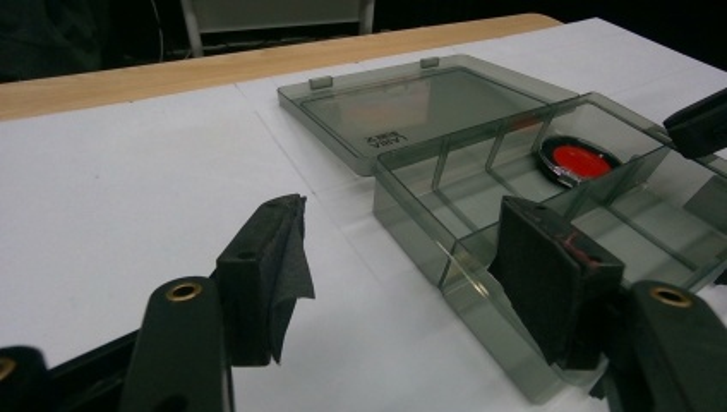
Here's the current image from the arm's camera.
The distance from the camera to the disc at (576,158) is 263 millimeters.
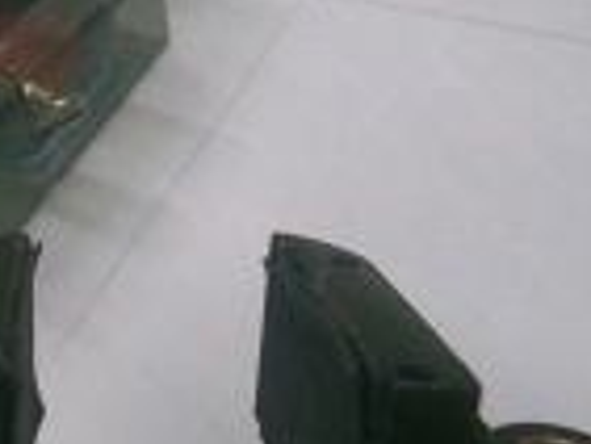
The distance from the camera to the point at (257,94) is 253 millimeters.
